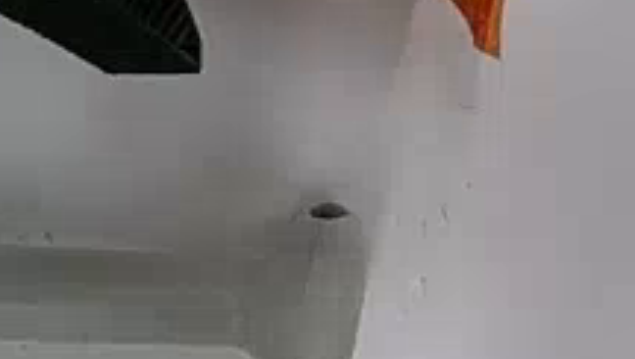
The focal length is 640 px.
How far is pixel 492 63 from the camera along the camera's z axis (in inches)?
12.27

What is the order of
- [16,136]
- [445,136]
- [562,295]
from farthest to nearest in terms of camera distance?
[562,295]
[445,136]
[16,136]

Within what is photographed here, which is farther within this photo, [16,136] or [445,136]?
[445,136]

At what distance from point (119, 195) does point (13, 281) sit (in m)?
0.047

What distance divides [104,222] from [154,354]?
5.8cm

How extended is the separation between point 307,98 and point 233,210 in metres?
0.057

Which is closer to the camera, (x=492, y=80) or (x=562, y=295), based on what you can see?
(x=492, y=80)

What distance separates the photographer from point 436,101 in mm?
304

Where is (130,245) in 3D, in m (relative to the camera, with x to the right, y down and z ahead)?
(-0.071, 0.027, 0.265)

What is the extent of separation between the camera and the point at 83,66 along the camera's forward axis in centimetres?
25.3

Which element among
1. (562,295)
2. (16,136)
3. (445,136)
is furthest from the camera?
(562,295)

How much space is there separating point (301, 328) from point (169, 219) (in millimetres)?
80

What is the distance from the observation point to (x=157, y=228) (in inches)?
10.52

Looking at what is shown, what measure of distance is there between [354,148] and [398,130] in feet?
0.078

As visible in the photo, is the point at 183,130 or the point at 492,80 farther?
the point at 492,80

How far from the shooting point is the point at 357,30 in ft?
0.938

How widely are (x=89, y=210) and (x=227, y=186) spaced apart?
0.169ft

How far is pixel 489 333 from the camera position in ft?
1.093

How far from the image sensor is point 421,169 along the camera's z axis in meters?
0.305

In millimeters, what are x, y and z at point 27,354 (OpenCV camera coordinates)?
(-107, 66, 257)

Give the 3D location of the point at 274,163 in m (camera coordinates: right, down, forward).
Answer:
(-0.017, -0.006, 0.280)

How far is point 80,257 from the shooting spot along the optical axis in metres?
0.252

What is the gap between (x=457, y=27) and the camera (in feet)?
0.993
